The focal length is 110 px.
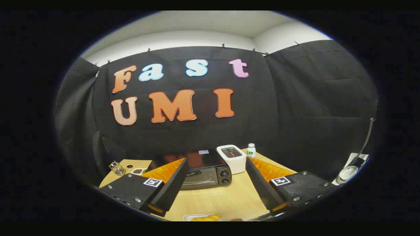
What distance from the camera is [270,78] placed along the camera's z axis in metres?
0.955

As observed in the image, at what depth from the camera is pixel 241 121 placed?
936 millimetres

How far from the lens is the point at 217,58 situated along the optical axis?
868 millimetres

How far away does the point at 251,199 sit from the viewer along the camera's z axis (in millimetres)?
341

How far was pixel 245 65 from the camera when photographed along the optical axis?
91.3cm

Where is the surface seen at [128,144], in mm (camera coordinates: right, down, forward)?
(-747, 264, 802)

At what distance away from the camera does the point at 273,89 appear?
961mm

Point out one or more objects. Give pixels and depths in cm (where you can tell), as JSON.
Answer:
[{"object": "toaster oven", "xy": [205, 171], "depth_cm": 40.9}, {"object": "table", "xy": [218, 199], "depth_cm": 37.5}, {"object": "food", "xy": [207, 218]}]

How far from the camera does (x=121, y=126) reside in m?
0.773

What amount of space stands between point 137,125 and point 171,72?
1.889ft

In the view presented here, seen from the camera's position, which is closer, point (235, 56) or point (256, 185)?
point (256, 185)

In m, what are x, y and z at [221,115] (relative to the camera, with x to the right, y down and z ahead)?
(0.089, -0.023, 0.908)

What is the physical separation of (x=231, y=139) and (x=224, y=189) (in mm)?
538

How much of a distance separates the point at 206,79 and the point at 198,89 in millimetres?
113

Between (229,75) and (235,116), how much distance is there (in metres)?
0.405

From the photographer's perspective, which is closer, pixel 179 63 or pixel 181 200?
pixel 181 200

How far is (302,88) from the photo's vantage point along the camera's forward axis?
25.98 inches

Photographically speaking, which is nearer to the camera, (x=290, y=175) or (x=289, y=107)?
(x=290, y=175)
